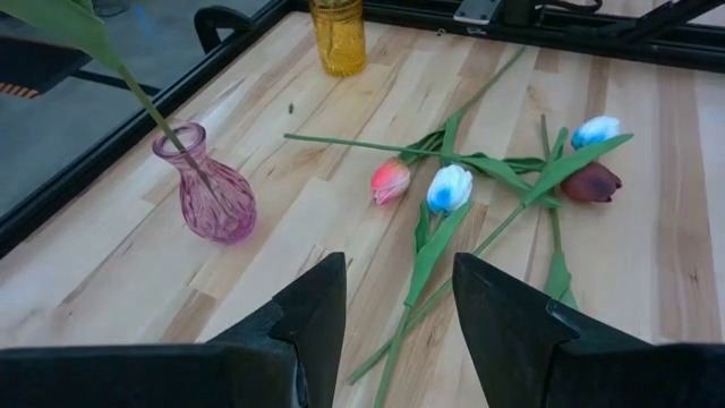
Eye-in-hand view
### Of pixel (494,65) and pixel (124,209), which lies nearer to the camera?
Pixel (124,209)

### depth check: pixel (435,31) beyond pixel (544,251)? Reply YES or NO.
YES

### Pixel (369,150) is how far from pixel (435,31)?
About 26 cm

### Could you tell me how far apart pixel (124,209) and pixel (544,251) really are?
About 41 cm

